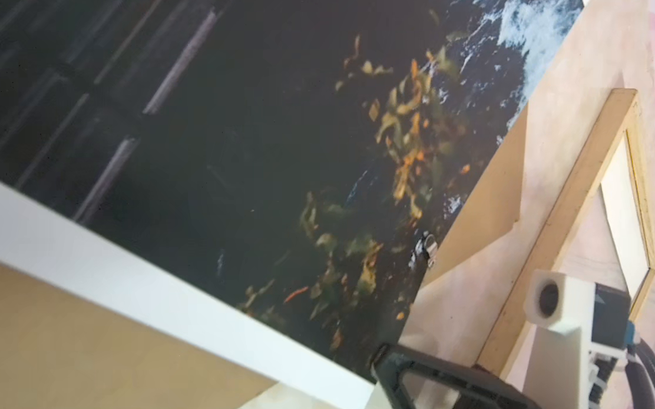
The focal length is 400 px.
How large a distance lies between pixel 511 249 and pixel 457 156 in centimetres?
11.2

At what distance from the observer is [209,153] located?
0.457 ft

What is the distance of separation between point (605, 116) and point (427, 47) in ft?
0.79

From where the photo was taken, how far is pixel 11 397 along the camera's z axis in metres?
0.12

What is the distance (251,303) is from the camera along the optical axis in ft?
0.53

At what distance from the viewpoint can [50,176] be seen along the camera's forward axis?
116mm

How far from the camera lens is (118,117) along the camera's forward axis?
0.399 ft

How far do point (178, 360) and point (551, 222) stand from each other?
11.56 inches

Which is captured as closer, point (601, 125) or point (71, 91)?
point (71, 91)

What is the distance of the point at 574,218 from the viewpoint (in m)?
0.30

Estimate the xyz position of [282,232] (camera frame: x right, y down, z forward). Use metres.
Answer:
(-0.017, 0.011, 0.163)

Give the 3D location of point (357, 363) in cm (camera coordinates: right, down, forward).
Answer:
(1.7, 8.0, 21.1)

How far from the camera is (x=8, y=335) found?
0.12 metres

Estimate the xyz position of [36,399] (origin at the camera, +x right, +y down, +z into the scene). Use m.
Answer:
(-0.087, 0.055, 0.127)

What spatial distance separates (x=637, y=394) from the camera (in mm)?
221

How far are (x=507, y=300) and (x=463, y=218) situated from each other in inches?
4.29

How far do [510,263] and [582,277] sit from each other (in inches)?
6.44

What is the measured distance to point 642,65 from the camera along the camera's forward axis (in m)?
0.37

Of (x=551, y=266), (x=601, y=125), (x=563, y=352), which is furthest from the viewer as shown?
(x=601, y=125)

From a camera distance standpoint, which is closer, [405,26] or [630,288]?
[405,26]

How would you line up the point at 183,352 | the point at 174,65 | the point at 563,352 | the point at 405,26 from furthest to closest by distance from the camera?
the point at 563,352
the point at 405,26
the point at 183,352
the point at 174,65

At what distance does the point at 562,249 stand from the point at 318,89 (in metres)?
0.25

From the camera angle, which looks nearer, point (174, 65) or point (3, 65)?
point (3, 65)
